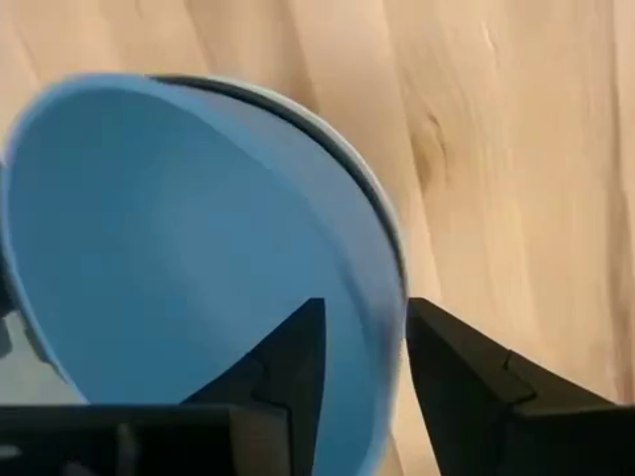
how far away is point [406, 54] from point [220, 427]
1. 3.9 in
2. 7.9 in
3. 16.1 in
2. 7.9 in
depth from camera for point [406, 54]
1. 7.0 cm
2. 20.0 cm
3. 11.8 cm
2. 20.0 cm
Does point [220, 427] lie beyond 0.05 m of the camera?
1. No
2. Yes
1. No
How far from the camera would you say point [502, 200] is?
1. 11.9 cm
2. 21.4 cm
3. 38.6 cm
2. 21.4 cm
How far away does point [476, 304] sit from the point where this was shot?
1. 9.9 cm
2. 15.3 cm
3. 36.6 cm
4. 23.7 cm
4. 23.7 cm
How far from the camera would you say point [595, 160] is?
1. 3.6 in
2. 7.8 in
2. 7.8 in
